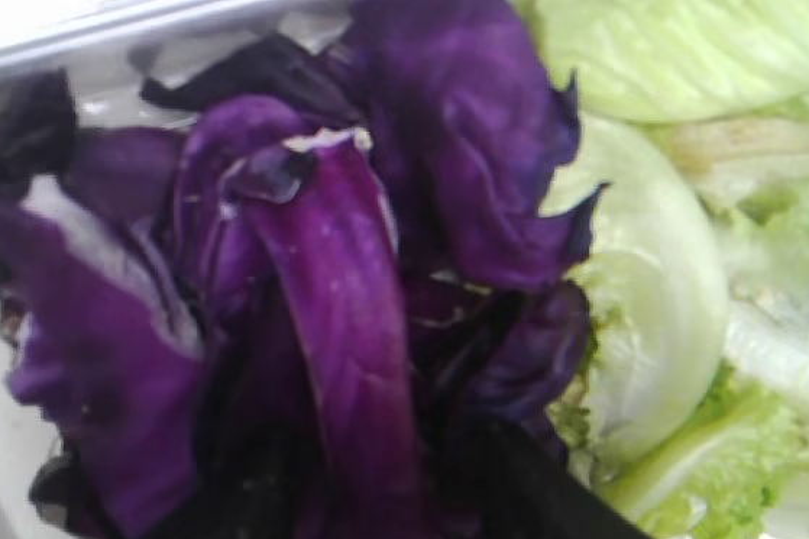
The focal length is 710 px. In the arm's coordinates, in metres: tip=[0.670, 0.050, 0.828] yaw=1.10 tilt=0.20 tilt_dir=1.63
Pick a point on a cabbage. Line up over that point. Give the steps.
Cabbage: pixel (355, 362)
Going straight down, the gripper lands at: (389, 477)
Error right in the picture ~ -0.006 m
Error up in the picture ~ 0.024 m
Picture right, in the arm's axes = (cos(yaw), sin(yaw)) = (cos(1.10), sin(1.10)) = (0.454, 0.891)
Picture up, in the arm's axes = (-sin(yaw), cos(yaw)) = (-0.891, 0.454)
Move = error right * picture right + error up * picture up = -0.006 * (0.454, 0.891) + 0.024 * (-0.891, 0.454) = (-0.024, 0.006) m
Goal = tip + move = (0.670, 0.050) + (-0.024, 0.006) = (0.646, 0.056) m
Length of the move = sqrt((-0.024)**2 + 0.006**2) = 0.025 m
Lined up already (within 0.02 m)? 0.025 >= 0.02, so no
